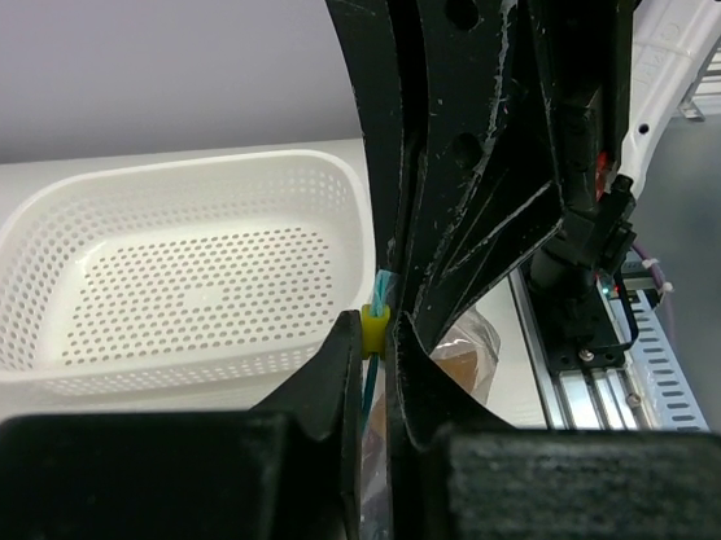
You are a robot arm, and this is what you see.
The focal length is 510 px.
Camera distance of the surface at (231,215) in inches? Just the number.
22.9
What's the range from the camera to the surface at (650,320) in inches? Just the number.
18.9
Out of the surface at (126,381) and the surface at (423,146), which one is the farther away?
surface at (126,381)
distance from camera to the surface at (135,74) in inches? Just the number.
25.2
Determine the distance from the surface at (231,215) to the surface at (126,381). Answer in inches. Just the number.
8.8
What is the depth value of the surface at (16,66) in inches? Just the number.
24.7
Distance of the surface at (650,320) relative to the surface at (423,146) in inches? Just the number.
17.3
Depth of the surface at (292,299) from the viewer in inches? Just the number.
20.5
